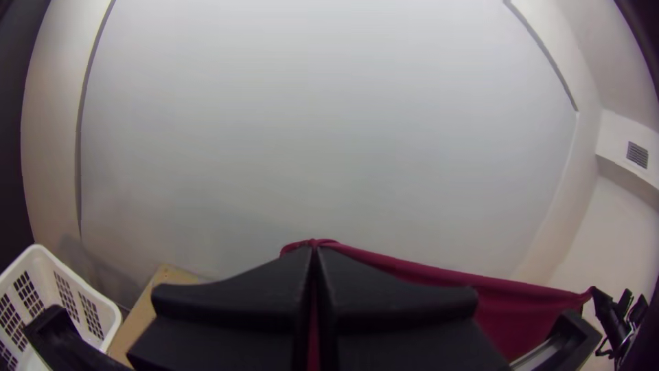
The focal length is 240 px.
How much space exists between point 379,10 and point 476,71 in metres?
0.304

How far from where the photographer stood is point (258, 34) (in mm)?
416

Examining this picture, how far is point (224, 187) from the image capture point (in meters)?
0.544

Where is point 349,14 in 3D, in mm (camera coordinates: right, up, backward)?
(79, 375, -400)

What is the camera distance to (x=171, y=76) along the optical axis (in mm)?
436

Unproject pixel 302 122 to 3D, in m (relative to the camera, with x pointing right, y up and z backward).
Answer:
(-0.023, 0.147, -0.505)

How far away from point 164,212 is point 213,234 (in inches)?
6.03

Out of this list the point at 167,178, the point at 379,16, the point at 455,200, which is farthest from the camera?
the point at 455,200

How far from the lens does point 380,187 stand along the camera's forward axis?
57.3 centimetres

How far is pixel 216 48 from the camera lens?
1.384 feet

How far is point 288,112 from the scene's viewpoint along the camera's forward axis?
494 mm

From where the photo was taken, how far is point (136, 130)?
475mm

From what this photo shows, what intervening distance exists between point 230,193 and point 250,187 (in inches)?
2.09

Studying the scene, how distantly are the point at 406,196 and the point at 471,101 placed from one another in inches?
12.82

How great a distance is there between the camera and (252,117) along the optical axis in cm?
49.3

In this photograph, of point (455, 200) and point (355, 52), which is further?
point (455, 200)

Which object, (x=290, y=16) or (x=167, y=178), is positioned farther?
(x=167, y=178)

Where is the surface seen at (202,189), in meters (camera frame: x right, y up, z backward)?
(-0.271, 0.001, -0.541)

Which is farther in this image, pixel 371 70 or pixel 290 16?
pixel 371 70

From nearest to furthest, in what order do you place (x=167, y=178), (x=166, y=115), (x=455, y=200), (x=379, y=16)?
(x=379, y=16) → (x=166, y=115) → (x=167, y=178) → (x=455, y=200)

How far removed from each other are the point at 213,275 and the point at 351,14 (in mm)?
760

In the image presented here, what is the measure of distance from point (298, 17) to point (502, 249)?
1046mm

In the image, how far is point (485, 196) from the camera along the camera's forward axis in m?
0.612
